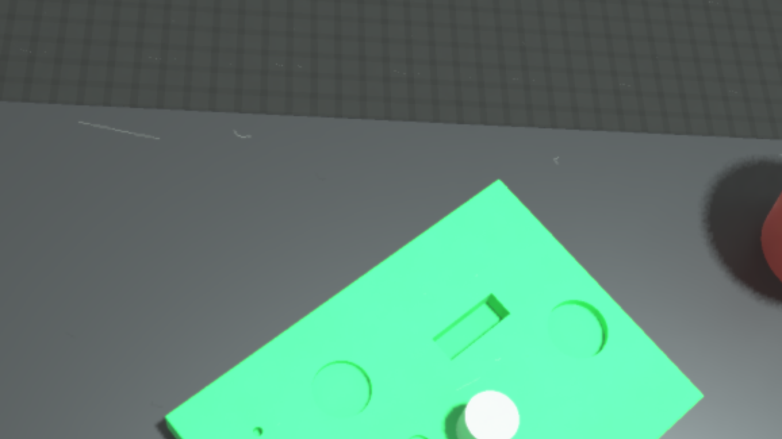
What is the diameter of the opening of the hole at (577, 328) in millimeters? ~31 mm.
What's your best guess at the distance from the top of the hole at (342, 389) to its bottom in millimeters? ~4 mm.
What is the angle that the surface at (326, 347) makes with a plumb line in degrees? ~90°.
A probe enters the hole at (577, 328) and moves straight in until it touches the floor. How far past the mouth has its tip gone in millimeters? ~6 mm.
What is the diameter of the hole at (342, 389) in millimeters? ~27 mm.
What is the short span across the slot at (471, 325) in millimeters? ~14 mm.
